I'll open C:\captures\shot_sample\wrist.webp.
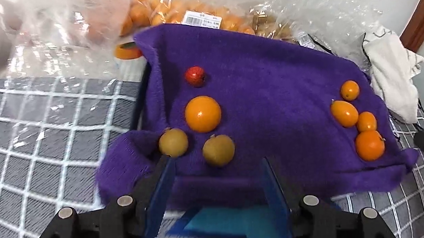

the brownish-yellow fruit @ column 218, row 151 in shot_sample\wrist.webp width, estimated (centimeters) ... 2.8
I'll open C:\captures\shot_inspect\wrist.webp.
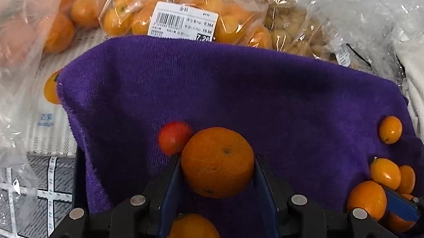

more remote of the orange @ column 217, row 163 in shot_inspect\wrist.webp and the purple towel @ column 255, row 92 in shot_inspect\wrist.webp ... purple towel
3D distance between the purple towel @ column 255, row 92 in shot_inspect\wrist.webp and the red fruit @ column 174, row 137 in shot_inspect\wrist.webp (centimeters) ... 7.9
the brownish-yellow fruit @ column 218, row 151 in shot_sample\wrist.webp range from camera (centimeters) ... 17.4
